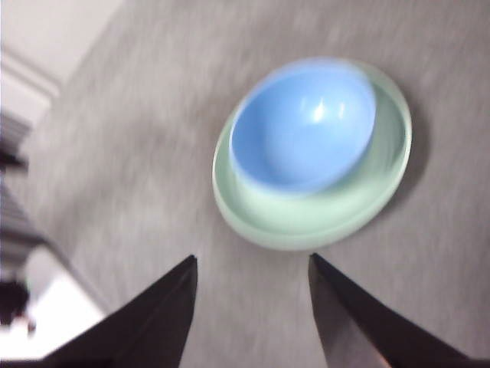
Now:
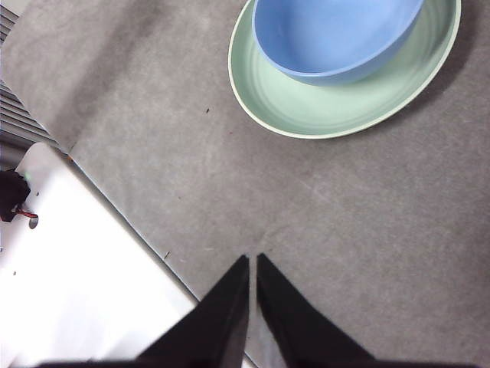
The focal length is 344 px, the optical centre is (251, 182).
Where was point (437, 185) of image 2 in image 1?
[415, 288]
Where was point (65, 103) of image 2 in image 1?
[66, 211]
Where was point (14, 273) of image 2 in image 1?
out of view
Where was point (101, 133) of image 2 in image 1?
[98, 240]
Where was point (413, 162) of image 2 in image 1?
[390, 264]
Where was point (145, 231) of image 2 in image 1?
hidden
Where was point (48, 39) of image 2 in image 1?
[54, 152]
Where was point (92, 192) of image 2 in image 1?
[87, 301]
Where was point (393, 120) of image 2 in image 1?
[367, 223]
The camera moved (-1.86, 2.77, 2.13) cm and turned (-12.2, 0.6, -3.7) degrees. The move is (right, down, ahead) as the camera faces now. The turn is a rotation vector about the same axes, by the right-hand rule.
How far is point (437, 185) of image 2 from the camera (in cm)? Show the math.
Same point in image 1: (415, 288)
Lens distortion: small
Without the rotation = (415, 288) rotated by (12.2, -0.6, 3.7) degrees = (399, 221)
Disparity in x = 399 - 437 = -38 px
Pixels from centre = 399 - 251 = 148 px
Depth = (focal length * move right - pixels from centre * move ahead) / disparity = (344 * (-1.86) - 148 * 2.13) / (-38) = (-639.84 - 315.24) / (-38) = -955.08 / (-38) = 25.1 cm
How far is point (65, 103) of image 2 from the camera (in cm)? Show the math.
Same point in image 1: (66, 211)
Lens distortion: small
Without the rotation = (66, 211) rotated by (12.2, -0.6, 3.7) degrees = (61, 125)
Disparity in y = 125 - 103 = 22 px
Pixels from centre = 125 - 182 = -57 px
Depth = (focal length * move down - pixels from centre * move ahead) / disparity = (344 * 2.77 - (-57) * 2.13) / 22 = (952.88 - (-121.41)) / 22 = 1074.29 / 22 = 48.8 cm
